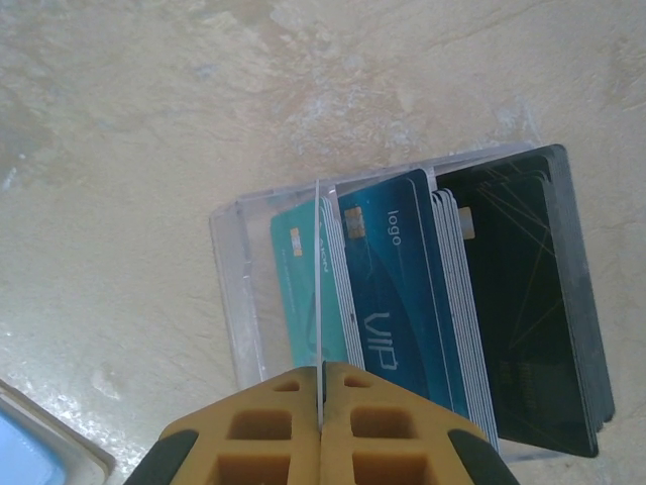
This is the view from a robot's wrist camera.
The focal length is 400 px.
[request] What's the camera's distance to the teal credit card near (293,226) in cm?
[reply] 15.4 cm.
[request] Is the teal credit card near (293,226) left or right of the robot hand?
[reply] Left.
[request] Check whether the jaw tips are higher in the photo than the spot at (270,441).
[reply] Yes.
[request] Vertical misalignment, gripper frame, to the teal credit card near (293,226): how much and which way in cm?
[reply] 0.8 cm up.
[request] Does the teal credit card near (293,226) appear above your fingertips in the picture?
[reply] Yes.
